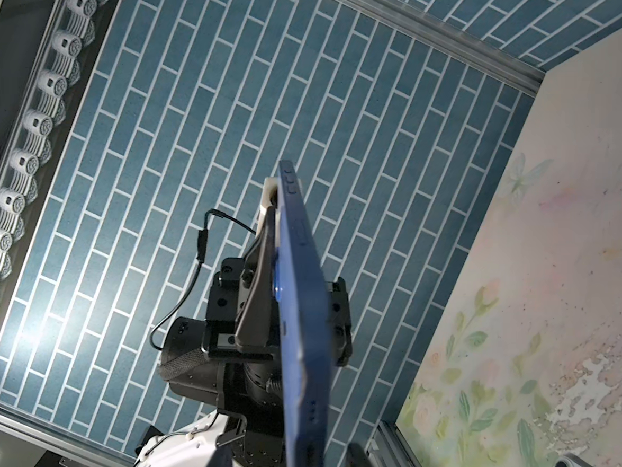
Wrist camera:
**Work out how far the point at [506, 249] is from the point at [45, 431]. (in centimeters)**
95.8 cm.

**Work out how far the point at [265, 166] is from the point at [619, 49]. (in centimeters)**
57.9 cm.

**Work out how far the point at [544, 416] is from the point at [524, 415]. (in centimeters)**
2.8 cm.

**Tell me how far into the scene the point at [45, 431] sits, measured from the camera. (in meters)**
0.688 m.

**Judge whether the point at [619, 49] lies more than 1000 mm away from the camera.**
No.

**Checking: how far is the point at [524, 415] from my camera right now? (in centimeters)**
45.2 cm.

